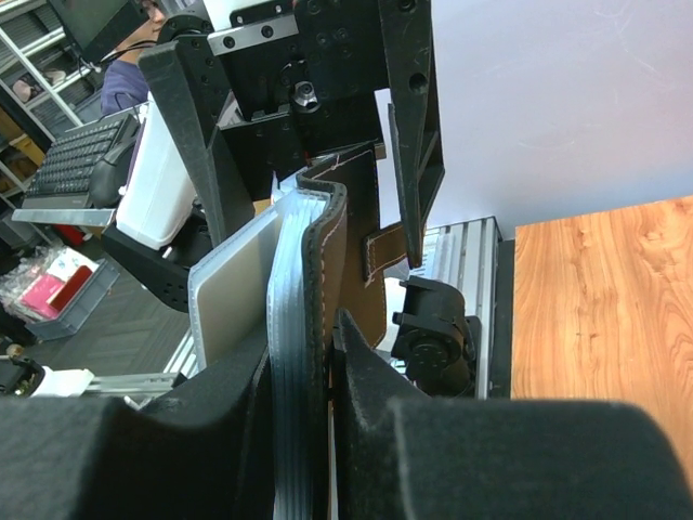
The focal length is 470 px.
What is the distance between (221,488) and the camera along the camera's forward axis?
5.9 centimetres

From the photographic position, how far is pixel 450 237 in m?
0.764

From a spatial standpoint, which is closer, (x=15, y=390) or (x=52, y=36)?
(x=15, y=390)

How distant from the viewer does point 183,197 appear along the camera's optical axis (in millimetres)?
424

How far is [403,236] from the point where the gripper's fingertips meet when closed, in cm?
9.3

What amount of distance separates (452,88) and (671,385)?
1.404 feet

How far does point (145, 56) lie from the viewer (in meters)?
0.212

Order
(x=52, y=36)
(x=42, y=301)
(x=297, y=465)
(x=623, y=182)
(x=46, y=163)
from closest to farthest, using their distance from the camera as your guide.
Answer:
(x=297, y=465) < (x=623, y=182) < (x=46, y=163) < (x=42, y=301) < (x=52, y=36)

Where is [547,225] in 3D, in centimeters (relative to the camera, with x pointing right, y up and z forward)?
(29.2, 5.0, 68.7)

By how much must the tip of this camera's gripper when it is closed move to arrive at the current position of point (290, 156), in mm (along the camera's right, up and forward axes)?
(-20, 76, 108)

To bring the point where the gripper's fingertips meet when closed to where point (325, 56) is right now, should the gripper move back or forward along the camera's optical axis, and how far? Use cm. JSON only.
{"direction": "forward", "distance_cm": 7.6}

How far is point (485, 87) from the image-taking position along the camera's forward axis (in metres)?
0.617

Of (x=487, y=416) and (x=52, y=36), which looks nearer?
(x=487, y=416)

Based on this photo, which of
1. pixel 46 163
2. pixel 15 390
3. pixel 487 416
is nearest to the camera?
pixel 487 416

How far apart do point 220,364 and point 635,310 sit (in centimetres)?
55.7

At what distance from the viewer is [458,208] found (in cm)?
76.2

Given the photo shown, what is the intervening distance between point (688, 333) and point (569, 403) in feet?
1.848

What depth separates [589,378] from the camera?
0.494m

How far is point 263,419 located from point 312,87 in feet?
0.622

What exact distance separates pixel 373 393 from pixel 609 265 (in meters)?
0.601

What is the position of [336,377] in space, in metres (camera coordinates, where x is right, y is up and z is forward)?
(-0.002, -0.025, 0.098)

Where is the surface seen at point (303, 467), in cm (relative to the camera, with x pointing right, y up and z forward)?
(-0.9, -4.3, 9.5)

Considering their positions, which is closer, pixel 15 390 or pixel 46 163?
pixel 46 163

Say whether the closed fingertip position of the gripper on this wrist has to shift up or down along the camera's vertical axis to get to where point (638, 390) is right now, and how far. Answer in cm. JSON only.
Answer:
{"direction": "down", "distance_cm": 10.9}

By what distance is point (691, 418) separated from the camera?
0.427m

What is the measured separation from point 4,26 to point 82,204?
4033 mm

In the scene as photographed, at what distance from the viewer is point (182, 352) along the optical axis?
86.5cm
